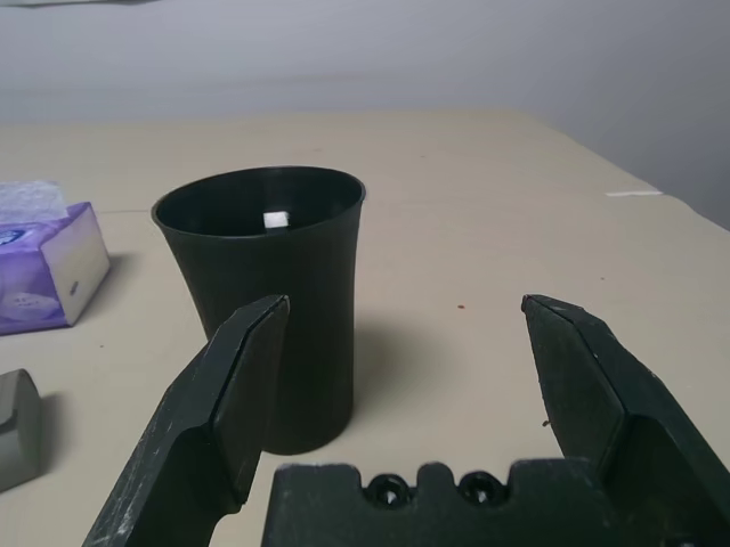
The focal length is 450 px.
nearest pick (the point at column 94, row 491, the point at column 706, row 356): the point at column 94, row 491
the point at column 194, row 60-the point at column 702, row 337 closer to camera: the point at column 702, row 337
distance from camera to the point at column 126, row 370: 0.27m
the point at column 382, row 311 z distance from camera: 0.32m
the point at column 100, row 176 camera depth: 0.66m
